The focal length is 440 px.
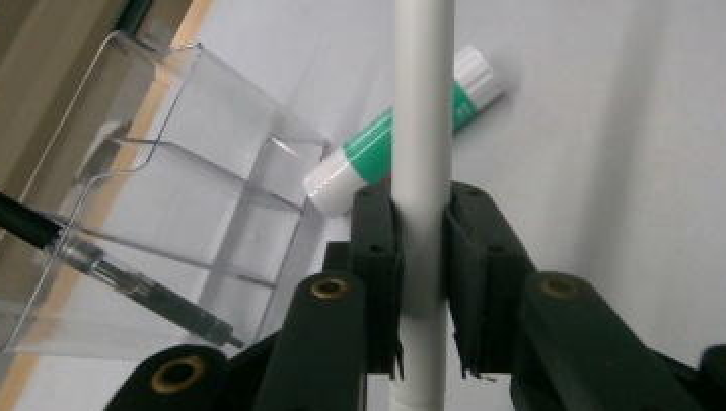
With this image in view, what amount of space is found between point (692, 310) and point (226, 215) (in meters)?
0.175

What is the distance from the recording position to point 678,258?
0.134 meters

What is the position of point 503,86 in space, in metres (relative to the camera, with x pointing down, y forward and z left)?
(-0.053, 0.192, -0.063)

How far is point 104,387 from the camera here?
28.3cm

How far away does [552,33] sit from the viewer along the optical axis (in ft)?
0.616

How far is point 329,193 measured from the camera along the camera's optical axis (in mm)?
200

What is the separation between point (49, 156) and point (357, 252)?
0.180m

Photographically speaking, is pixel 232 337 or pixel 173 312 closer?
pixel 173 312

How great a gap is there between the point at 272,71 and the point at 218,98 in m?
0.127

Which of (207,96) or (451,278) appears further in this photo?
(207,96)

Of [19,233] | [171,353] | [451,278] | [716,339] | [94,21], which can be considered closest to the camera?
[171,353]

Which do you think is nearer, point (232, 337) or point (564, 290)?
point (564, 290)

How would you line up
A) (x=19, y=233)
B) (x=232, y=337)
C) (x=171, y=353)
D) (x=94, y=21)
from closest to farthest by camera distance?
(x=171, y=353) < (x=19, y=233) < (x=232, y=337) < (x=94, y=21)

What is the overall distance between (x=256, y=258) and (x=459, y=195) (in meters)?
0.146

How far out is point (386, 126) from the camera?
0.623 feet

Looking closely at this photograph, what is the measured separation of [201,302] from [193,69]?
0.327ft

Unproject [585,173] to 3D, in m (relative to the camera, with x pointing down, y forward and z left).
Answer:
(-0.012, 0.159, -0.082)

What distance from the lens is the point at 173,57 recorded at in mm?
198

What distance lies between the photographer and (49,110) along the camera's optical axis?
3.982 ft

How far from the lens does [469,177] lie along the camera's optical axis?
18.6 cm

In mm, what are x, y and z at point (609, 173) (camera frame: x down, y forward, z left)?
(-12, 154, -88)

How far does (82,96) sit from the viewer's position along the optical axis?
0.645ft

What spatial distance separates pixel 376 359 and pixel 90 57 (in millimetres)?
1509
